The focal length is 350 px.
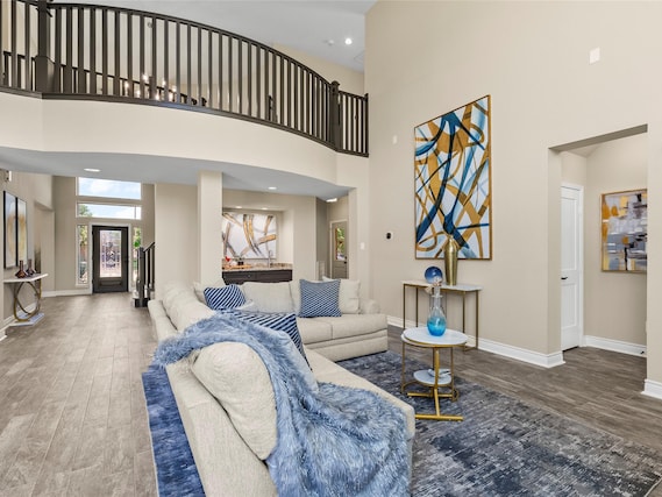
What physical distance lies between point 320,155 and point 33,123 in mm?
3376

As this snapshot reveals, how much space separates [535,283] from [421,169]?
7.18 feet

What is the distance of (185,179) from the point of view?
560 cm

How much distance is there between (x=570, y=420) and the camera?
2403 mm

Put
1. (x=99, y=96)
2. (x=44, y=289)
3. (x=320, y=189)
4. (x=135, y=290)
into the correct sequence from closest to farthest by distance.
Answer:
(x=99, y=96)
(x=320, y=189)
(x=135, y=290)
(x=44, y=289)

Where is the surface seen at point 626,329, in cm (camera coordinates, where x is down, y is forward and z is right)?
(94, 391, 341)

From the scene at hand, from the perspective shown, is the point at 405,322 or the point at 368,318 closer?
the point at 368,318

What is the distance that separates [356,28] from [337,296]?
214 inches

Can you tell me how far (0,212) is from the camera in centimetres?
484

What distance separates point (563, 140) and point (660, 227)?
1153mm

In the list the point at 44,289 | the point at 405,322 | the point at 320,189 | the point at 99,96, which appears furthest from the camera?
the point at 44,289

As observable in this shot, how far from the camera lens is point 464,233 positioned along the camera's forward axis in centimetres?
430

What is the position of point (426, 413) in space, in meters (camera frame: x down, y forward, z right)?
(1.20, 2.52, 0.70)

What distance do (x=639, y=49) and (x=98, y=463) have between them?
16.2 feet

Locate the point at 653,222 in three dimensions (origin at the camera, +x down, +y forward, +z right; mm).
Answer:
(-210, 2771, 2650)

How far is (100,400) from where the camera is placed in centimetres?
288

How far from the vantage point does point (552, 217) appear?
11.5ft

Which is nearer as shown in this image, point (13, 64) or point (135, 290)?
point (13, 64)

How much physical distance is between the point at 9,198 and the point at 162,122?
3.14 meters

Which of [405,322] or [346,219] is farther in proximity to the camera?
[346,219]

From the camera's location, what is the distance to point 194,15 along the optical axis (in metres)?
6.47

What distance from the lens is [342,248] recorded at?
31.0ft

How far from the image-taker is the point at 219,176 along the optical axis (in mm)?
5012
